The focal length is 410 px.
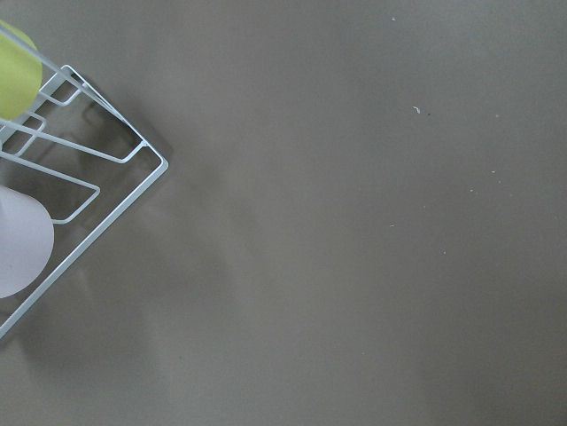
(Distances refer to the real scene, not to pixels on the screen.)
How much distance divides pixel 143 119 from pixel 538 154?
352 millimetres

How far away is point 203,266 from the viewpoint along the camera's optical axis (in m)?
0.36

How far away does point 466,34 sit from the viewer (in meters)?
0.37

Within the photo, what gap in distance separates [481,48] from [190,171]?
284 millimetres

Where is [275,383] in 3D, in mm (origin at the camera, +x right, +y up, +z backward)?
(-7, -143, -349)

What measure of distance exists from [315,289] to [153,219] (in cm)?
15.6

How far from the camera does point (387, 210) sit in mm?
359

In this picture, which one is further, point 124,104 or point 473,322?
point 124,104

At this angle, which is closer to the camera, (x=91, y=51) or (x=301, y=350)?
(x=301, y=350)

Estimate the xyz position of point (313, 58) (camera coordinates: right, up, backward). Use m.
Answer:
(0.027, 0.143, -0.376)

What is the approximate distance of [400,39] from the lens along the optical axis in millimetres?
373

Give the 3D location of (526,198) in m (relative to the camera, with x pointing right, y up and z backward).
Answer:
(0.209, 0.015, -0.355)

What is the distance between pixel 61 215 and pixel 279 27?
261 mm

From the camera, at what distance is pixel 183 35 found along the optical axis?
1.257 feet

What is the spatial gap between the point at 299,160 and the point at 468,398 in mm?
246

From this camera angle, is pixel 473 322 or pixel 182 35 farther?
pixel 182 35

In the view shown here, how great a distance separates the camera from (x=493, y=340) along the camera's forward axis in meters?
0.34

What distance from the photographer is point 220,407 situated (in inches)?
13.75

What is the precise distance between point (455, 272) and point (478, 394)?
0.332 ft

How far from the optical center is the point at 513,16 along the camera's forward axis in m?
0.37

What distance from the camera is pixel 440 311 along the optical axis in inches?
13.73
